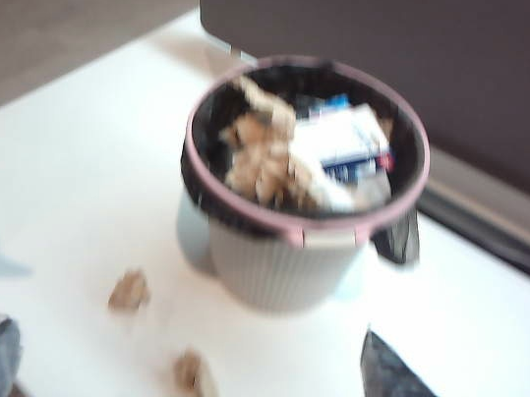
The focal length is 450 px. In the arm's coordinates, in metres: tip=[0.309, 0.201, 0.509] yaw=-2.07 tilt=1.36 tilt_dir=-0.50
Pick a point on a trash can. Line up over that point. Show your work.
Trash can: at (280, 258)
Going straight down, the gripper lands: below the picture
Error right in the picture: about 0.059 m
Error up in the picture: about 0.218 m
Picture right, in the arm's axes = (cos(yaw), sin(yaw)) = (cos(-2.07), sin(-2.07)) = (-0.479, -0.878)
Picture up, in the arm's axes = (-sin(yaw), cos(yaw)) = (0.878, -0.479)
Move = error right * picture right + error up * picture up = 0.059 * (-0.479, -0.878) + 0.218 * (0.878, -0.479) = (0.163, -0.156) m
Target = tip + move = (0.309, 0.201) + (0.163, -0.156) = (0.472, 0.045) m
Length of the move = sqrt(0.163^2 + (-0.156)^2) = 0.226 m
Already lined up (within 0.02 m)? 0.226 >= 0.02, so no
